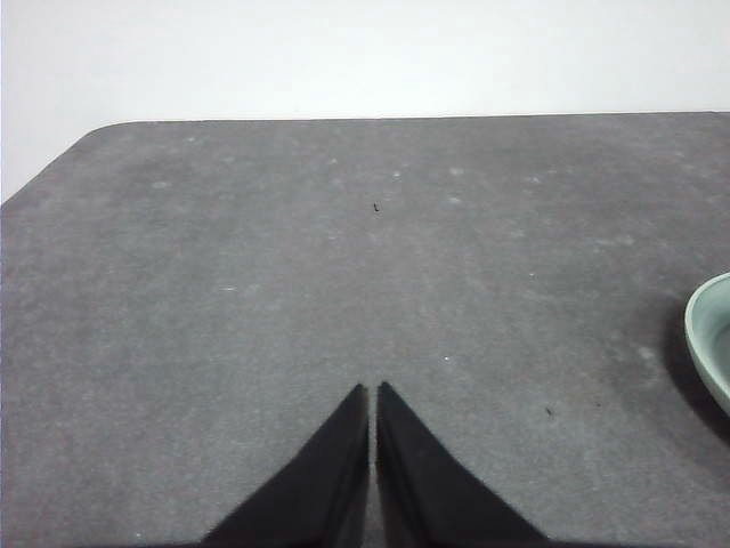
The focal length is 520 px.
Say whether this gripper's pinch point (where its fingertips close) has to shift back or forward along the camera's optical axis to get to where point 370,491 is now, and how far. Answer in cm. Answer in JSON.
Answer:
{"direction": "forward", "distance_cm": 11.1}

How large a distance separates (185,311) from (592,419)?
0.829 ft

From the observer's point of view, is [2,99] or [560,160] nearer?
[560,160]

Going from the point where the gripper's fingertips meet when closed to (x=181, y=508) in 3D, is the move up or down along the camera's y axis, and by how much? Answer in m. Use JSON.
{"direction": "down", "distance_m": 0.071}

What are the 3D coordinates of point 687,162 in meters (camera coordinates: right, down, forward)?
(0.346, -0.124, 0.575)

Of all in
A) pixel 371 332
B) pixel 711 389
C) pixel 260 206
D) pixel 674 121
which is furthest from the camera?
pixel 674 121

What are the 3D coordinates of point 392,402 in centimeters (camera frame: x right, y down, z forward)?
(0.4, 2.7, 10.9)

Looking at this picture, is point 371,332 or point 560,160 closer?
point 371,332

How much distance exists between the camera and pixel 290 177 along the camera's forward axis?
533 mm

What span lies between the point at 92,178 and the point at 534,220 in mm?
431

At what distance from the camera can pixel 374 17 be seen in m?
0.633

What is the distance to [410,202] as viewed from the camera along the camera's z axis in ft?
1.593

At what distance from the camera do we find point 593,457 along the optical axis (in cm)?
24.9

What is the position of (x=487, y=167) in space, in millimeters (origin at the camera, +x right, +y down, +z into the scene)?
(123, -116, 560)

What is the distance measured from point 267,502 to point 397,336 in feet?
0.818

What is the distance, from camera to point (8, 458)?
0.245 meters

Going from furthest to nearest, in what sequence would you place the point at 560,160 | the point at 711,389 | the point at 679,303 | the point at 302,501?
1. the point at 560,160
2. the point at 679,303
3. the point at 711,389
4. the point at 302,501

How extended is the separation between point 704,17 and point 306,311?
0.673 metres

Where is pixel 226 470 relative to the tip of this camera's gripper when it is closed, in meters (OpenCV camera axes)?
(-0.069, 0.061, 0.117)

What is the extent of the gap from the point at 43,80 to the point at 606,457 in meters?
0.723

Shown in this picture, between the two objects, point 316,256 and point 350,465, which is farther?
point 316,256

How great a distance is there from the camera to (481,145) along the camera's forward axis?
2.035 feet

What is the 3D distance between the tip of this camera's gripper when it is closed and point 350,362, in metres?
0.181

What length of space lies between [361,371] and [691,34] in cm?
67.8

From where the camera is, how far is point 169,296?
0.355 metres

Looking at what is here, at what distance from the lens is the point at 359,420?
102 mm

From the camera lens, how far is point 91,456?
0.811 feet
